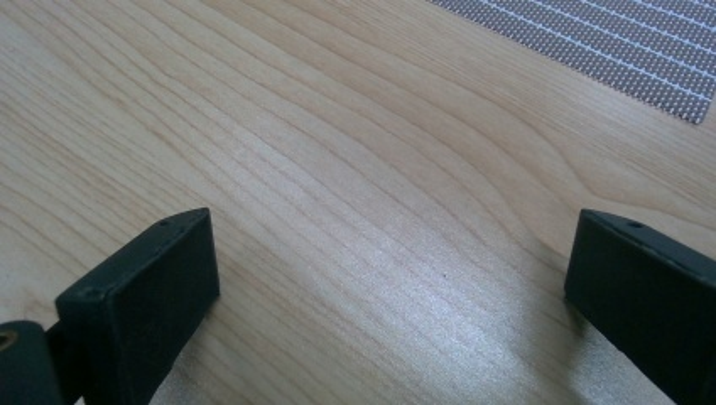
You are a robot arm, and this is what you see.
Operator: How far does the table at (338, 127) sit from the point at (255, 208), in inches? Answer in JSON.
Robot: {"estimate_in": 1.5}
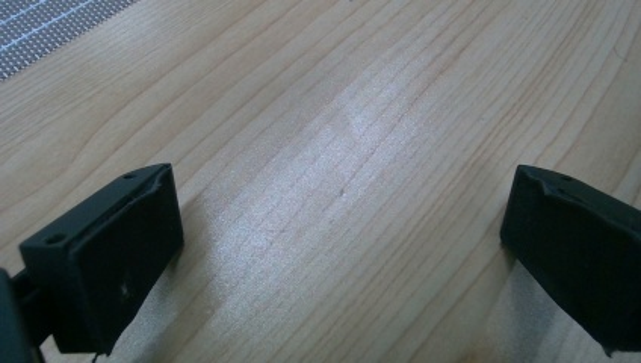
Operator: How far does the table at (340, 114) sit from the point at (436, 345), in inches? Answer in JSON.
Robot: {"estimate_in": 3.0}
